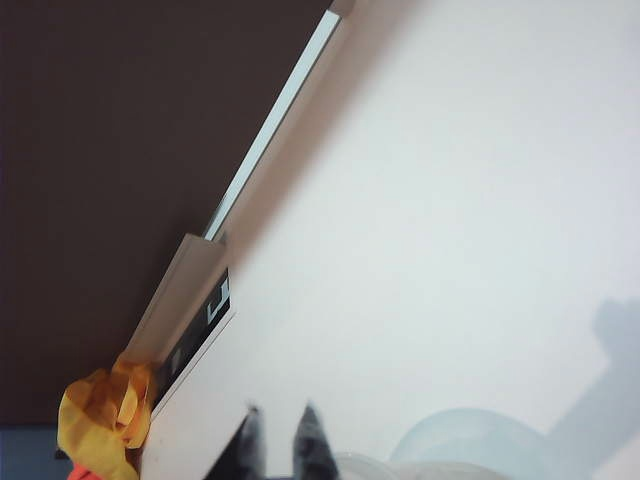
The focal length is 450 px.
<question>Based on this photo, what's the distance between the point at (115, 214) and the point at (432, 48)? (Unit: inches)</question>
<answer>16.8</answer>
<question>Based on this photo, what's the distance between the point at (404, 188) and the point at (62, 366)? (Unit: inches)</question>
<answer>31.1</answer>
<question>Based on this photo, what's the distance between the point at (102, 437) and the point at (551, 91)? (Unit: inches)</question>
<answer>31.6</answer>
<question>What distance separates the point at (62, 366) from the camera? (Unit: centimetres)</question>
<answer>82.8</answer>
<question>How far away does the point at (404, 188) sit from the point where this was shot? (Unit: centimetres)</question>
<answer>30.5</answer>
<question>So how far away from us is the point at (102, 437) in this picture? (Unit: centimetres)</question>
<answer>74.0</answer>
